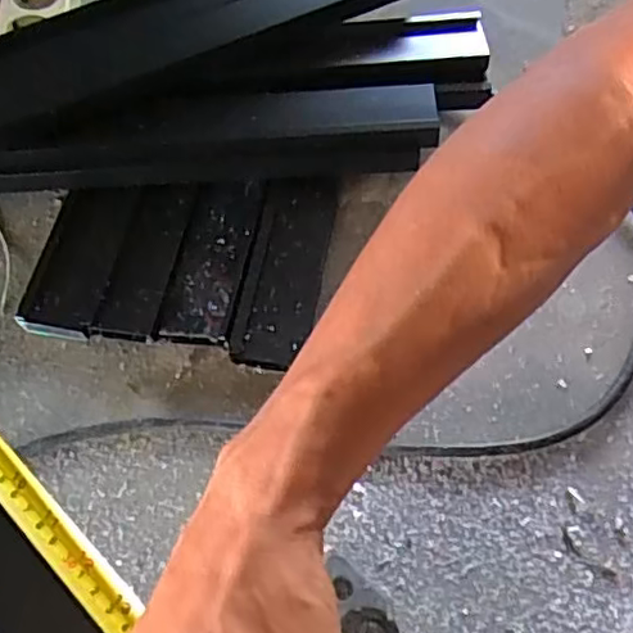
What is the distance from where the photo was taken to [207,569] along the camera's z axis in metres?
0.263

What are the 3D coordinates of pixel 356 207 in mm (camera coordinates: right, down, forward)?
(27, -76, 515)

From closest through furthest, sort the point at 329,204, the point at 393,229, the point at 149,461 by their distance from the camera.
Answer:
the point at 393,229
the point at 149,461
the point at 329,204

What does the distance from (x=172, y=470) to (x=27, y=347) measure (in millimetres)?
129

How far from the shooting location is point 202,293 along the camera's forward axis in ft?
1.561

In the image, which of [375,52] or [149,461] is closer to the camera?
[149,461]

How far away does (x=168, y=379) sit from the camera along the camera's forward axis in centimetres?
47.2

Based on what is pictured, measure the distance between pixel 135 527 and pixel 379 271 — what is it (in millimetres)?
227

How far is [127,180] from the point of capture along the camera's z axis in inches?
19.86

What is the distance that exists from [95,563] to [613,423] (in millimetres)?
287

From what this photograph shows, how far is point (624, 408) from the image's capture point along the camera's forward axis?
0.445 m

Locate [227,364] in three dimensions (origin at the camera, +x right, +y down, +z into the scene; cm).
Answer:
(-5.6, 2.8, 47.2)

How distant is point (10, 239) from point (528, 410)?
0.363 m

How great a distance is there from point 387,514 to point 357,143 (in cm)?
22.7

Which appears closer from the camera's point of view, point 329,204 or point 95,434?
point 95,434

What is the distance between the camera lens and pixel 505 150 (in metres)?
0.304

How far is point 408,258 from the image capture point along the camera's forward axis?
0.296 m

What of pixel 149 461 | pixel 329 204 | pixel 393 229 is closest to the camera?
pixel 393 229

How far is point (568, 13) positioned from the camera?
58.9cm

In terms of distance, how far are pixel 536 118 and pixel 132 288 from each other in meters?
0.279

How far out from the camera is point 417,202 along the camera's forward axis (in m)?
0.306

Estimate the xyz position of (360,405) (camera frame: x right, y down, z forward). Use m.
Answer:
(0.016, 0.032, 0.289)

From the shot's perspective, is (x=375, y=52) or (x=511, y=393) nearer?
(x=511, y=393)
